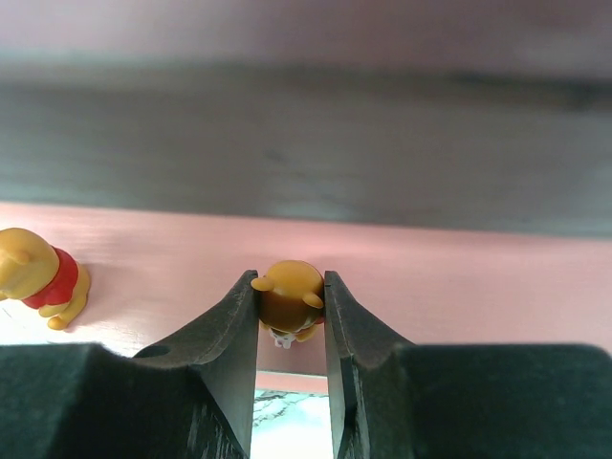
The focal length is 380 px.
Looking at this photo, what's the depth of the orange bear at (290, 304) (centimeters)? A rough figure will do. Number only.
13

